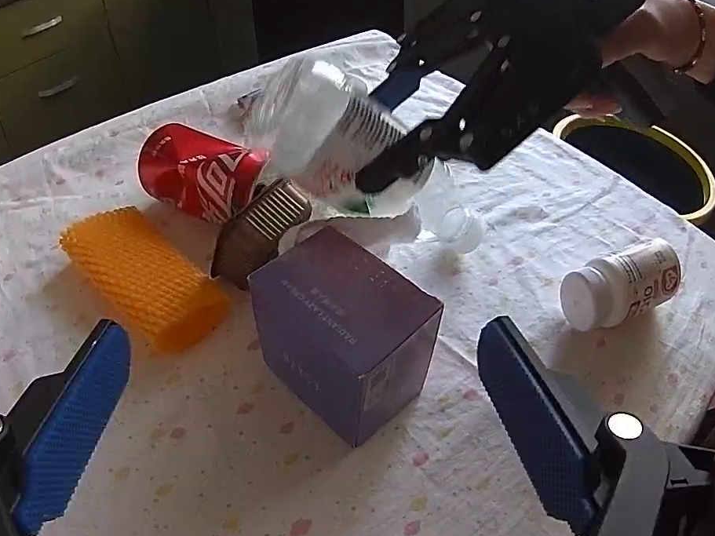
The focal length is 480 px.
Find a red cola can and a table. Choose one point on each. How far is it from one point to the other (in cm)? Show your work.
Red cola can: at (197, 170), depth ≈ 34.2 cm
Table: at (224, 531), depth ≈ 19.5 cm
Gap across the image ≈ 18.8 cm
Depth gap = 34.2 - 19.5 = 14.7 cm
Total distance = sqrt(gap across the image^2 + depth gap^2) = sqrt(18.8^2 + 14.7^2) = 23.9 cm
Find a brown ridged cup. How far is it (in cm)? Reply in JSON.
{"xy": [264, 229], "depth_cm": 28.5}
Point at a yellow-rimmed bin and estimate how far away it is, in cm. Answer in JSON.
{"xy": [648, 170], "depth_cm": 54.5}
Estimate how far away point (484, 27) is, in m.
0.24
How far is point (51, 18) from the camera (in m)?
1.31
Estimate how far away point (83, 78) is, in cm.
147.7
